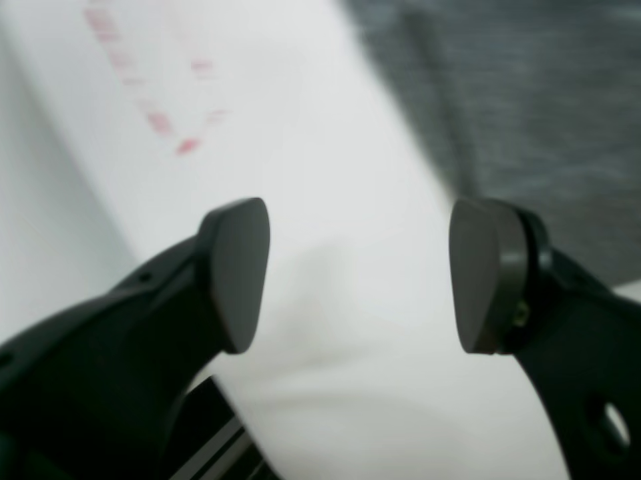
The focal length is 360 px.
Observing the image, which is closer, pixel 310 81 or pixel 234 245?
pixel 234 245

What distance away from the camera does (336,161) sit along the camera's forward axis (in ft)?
0.827

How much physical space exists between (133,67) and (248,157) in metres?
0.149

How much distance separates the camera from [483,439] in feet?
0.830

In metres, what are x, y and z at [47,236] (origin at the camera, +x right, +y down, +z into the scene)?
(-0.362, -0.005, 0.535)

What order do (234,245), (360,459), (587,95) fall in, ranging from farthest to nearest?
(360,459) → (587,95) → (234,245)

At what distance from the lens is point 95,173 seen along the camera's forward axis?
460mm

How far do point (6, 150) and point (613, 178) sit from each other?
2.212ft

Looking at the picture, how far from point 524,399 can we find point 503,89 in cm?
19.4

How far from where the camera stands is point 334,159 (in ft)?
0.829

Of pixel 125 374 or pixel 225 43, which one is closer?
pixel 125 374

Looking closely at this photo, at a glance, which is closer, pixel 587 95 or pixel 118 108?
pixel 587 95

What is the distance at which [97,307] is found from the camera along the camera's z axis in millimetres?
68

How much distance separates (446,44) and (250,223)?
153 mm

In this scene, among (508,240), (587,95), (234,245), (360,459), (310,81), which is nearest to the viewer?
(508,240)

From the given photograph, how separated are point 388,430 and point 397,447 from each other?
0.059 ft

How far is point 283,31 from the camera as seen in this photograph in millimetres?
244

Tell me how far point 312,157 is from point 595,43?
17.5 centimetres

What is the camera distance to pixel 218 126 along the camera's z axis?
1.014 feet

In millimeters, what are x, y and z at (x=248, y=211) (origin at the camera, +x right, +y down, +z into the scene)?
(-19, -8, 103)

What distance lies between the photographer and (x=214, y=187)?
0.338 metres

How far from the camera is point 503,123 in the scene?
0.179 meters

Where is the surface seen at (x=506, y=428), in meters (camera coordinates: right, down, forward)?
(0.131, 0.133, 0.238)
